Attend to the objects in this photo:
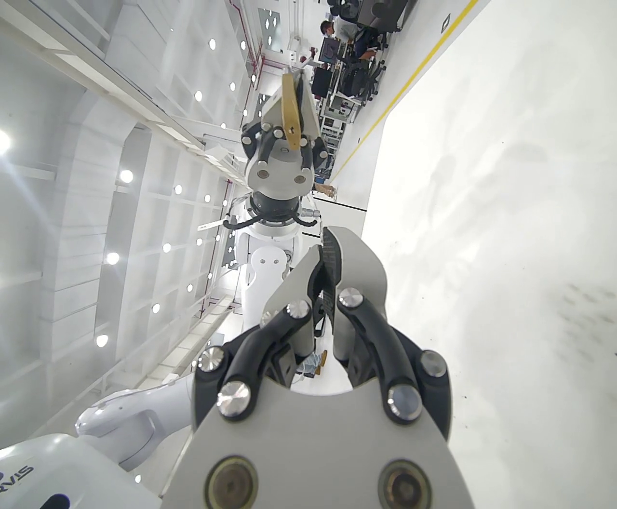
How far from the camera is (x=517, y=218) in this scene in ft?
0.686

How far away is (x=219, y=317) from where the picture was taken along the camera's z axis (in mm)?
7191

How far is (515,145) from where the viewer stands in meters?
0.225

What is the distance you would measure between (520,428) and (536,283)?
0.382 feet

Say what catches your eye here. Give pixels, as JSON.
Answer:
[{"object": "padlock", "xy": [291, 115]}]

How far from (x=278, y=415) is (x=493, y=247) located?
259 mm

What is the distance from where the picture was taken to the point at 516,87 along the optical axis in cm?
23.2

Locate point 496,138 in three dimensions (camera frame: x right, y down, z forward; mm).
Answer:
(209, -115, 251)

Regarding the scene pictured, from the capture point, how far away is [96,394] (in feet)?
13.061

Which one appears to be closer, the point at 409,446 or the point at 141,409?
the point at 409,446

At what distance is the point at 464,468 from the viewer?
195mm

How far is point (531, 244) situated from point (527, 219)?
0.024 meters

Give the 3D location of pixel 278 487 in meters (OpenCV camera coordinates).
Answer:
(-0.008, 0.061, 0.052)

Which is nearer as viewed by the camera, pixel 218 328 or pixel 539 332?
pixel 539 332

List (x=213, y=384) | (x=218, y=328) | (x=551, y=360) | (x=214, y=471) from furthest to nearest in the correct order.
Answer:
(x=218, y=328)
(x=551, y=360)
(x=213, y=384)
(x=214, y=471)

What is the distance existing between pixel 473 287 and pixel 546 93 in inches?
7.89

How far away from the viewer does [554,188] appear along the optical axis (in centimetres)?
18.0

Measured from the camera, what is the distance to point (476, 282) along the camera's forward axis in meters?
0.243
